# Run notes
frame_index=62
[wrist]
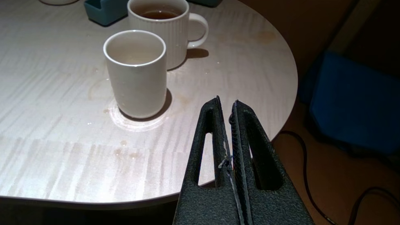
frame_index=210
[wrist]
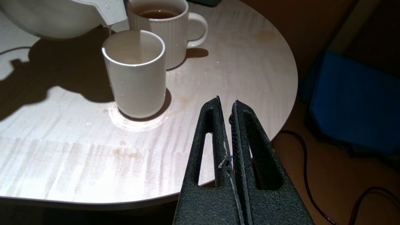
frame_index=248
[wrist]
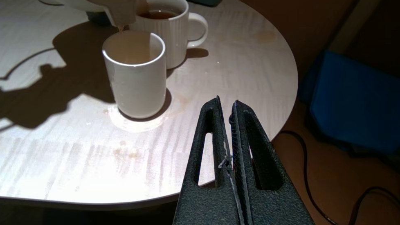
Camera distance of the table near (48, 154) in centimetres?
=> Roughly 33.1cm
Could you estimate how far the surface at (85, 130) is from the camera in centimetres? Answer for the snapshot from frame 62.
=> Roughly 36.0cm
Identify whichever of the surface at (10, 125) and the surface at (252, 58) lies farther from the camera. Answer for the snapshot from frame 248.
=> The surface at (252, 58)
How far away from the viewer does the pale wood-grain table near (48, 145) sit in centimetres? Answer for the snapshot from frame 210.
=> Roughly 33.9cm
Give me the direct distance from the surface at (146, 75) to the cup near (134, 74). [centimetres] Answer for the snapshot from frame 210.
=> Roughly 1.4cm
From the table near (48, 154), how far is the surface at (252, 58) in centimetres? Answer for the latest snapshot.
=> Roughly 36.4cm
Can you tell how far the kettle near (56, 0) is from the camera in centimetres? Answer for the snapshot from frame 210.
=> Roughly 24.7cm
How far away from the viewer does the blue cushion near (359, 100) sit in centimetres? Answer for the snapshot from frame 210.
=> Roughly 74.9cm
